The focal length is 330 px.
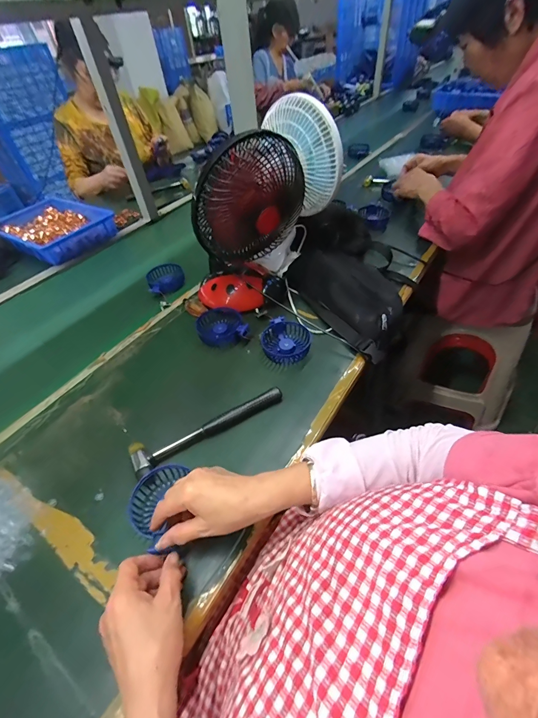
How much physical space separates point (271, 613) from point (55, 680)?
250 millimetres

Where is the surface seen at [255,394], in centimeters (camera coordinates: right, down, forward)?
(-2.3, 6.3, 56.6)

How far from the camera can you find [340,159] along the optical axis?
0.598 meters

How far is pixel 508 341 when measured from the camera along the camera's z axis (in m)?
0.921

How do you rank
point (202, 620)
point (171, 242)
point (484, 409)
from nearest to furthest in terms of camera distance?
point (202, 620)
point (484, 409)
point (171, 242)

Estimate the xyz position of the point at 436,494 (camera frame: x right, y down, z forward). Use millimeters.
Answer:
(131, 106, 254)

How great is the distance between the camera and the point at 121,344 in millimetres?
649

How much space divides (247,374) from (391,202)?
65.6 centimetres

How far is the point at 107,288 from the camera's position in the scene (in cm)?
110.9

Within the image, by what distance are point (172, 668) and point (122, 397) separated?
383mm

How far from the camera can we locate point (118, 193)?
1.176m

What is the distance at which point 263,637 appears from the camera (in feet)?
0.838

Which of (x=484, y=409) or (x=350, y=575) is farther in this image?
(x=484, y=409)

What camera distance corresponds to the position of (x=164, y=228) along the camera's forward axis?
1.120 metres

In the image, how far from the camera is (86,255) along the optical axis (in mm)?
956

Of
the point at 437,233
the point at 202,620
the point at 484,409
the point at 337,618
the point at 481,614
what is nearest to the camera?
the point at 481,614

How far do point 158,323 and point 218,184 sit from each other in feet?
1.043

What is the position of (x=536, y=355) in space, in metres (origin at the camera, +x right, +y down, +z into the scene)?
(0.892, -0.011, 1.086)

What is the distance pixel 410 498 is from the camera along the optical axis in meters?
0.263

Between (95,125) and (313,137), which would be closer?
(313,137)

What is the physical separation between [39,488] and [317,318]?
1.734 ft

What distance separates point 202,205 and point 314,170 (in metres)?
0.256

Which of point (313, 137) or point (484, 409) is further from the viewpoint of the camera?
point (484, 409)
